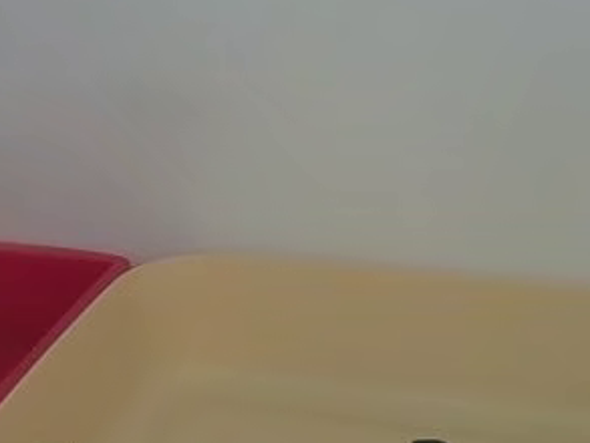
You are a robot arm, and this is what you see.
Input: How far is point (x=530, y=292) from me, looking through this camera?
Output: 41.1 cm
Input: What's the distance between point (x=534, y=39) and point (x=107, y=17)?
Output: 21.3 cm
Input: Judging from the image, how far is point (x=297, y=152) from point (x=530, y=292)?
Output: 13.9 cm
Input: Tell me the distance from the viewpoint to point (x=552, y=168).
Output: 41.2 cm
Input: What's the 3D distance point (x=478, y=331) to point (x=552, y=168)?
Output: 8.9 cm
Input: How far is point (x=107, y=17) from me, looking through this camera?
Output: 42.1 cm
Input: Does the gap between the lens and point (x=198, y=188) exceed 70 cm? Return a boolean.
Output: false
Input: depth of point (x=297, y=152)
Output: 43.2 cm
